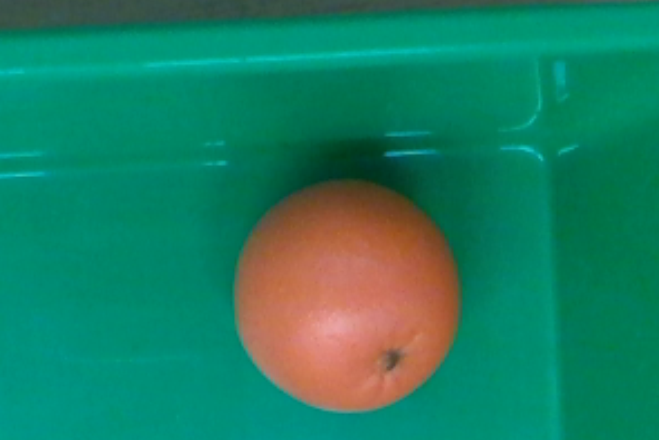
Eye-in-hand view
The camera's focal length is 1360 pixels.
the orange width estimate (centimeters): 7
